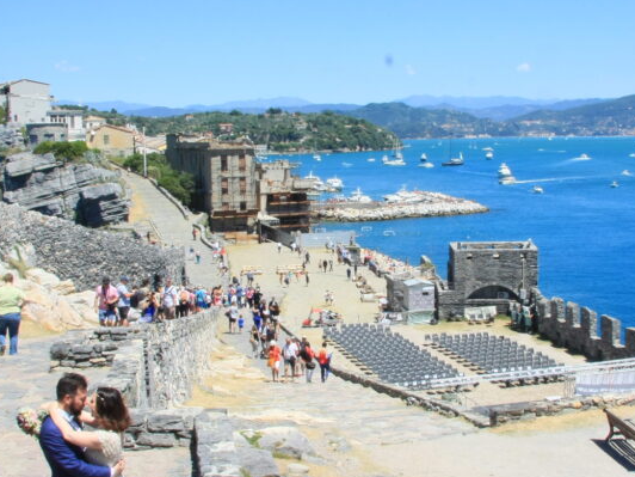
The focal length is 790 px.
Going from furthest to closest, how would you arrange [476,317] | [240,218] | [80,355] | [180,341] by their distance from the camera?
1. [240,218]
2. [476,317]
3. [180,341]
4. [80,355]

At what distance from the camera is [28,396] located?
32.5 ft

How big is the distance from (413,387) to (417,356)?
22.6 ft

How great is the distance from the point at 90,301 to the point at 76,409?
15.4 metres

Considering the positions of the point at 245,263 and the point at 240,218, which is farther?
the point at 240,218

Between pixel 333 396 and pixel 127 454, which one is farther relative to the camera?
pixel 333 396

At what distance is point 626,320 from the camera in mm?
47026

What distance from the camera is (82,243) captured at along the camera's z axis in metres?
27.4

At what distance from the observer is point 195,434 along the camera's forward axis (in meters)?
8.36

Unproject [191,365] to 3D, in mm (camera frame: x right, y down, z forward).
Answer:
(-2474, 2492, 15765)

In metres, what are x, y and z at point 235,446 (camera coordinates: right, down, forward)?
(-0.78, 2.01, 7.73)

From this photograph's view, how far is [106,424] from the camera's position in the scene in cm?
488

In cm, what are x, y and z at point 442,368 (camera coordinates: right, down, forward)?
(358, 372, 2257)

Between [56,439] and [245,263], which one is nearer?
[56,439]

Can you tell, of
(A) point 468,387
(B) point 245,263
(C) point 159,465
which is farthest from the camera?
(B) point 245,263

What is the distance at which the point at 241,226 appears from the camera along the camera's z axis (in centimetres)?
7356

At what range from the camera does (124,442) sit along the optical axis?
8.26 metres

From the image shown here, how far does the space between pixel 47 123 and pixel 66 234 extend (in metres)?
47.9

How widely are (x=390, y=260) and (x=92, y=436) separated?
2306 inches

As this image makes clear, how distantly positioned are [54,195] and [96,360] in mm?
29807

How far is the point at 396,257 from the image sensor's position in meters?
72.4

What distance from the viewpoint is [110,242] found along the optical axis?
2848 centimetres

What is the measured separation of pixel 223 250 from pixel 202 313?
90.5ft
